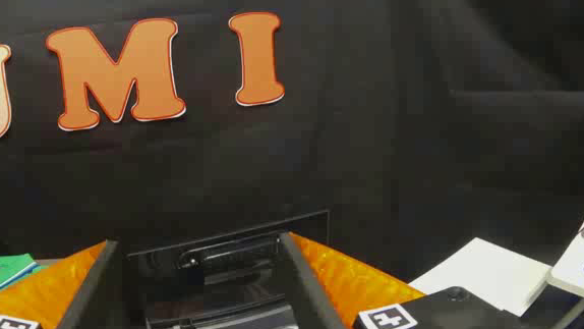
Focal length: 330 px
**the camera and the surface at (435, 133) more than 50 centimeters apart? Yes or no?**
Yes

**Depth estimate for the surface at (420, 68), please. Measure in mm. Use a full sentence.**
The z-distance from the camera to the surface at (420, 68) is 1152 millimeters.

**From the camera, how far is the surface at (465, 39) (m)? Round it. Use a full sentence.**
The z-distance from the camera to the surface at (465, 39) is 1.01 meters.

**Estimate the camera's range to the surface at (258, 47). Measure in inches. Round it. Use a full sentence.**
Along the camera's viewing axis, the surface at (258, 47) is 40 inches out.

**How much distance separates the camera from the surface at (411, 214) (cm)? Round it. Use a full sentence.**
The surface at (411, 214) lies at roughly 134 centimeters from the camera.

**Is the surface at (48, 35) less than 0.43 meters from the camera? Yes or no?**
No

